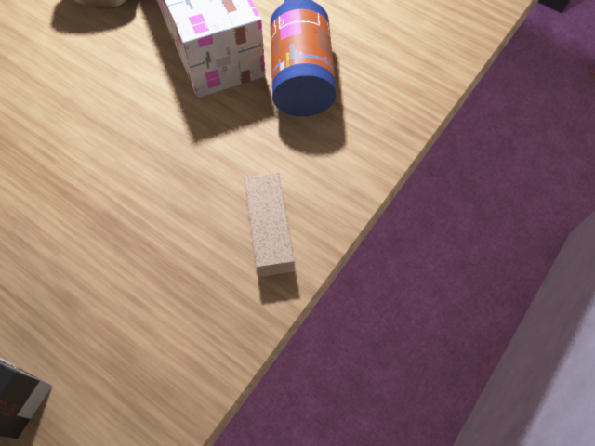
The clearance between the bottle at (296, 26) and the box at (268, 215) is 8.0 cm.
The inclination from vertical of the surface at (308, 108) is 0°.
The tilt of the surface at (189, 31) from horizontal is 0°.
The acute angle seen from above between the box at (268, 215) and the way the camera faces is 10°.
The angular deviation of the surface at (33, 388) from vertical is 0°.
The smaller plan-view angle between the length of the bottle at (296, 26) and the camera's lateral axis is 87°.
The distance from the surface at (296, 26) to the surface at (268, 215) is 19.5 cm.
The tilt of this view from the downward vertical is 26°.
